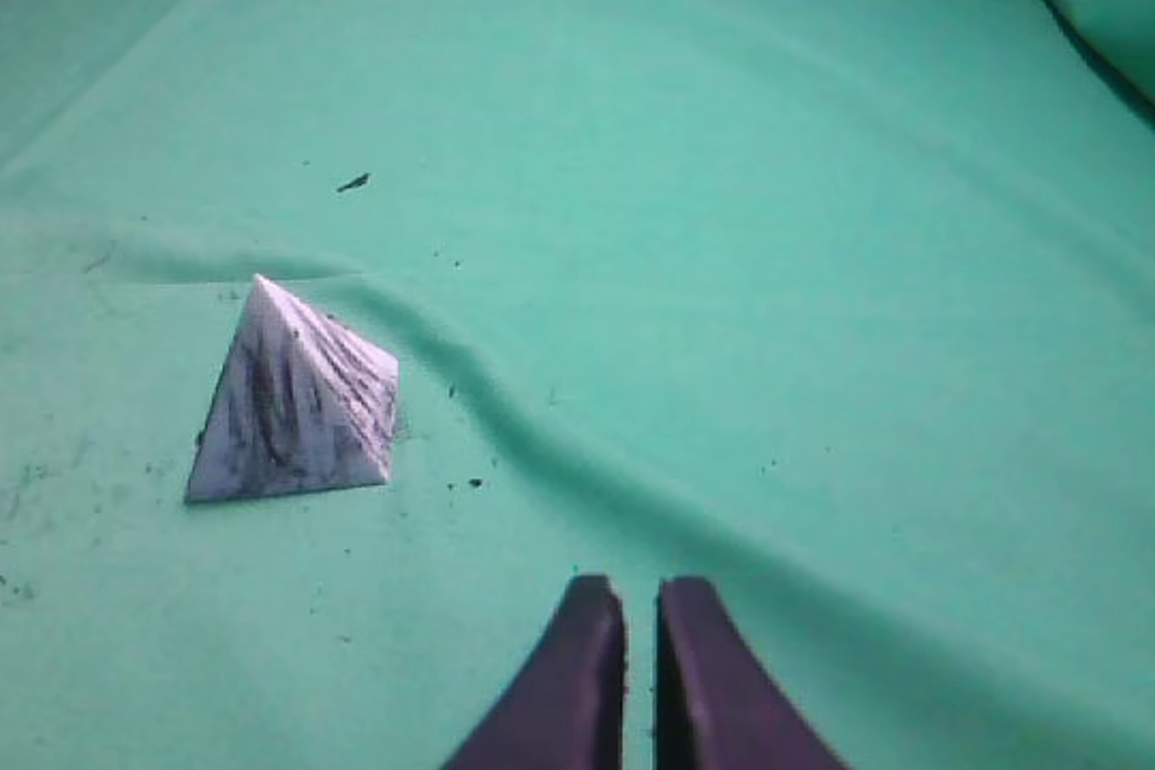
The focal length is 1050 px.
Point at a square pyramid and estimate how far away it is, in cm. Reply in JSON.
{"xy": [296, 401], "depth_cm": 31.6}
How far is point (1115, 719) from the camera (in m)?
0.258
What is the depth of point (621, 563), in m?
0.297
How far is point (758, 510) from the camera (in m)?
0.314
